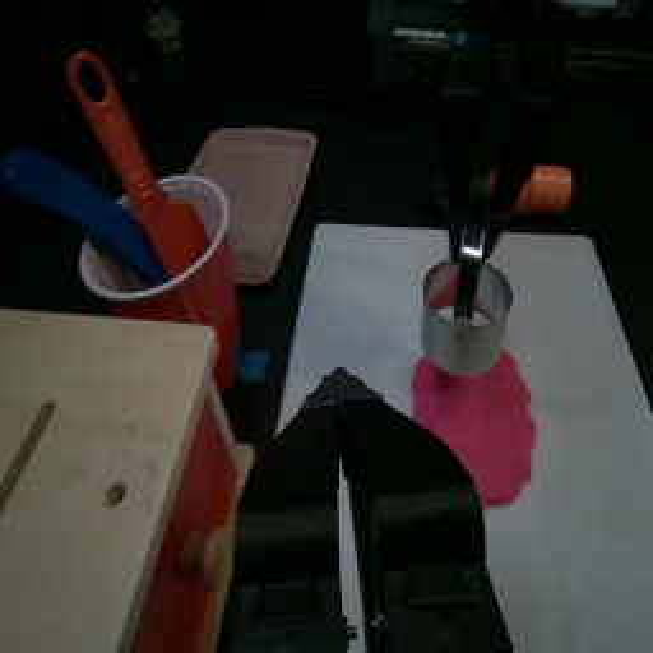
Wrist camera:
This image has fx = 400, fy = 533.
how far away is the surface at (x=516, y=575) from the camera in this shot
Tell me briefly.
It's about 245 mm away.
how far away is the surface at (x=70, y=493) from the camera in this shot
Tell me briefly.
It's about 171 mm away.
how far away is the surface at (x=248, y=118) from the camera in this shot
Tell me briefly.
It's about 571 mm away.
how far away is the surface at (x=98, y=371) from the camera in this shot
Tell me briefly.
It's about 206 mm away.
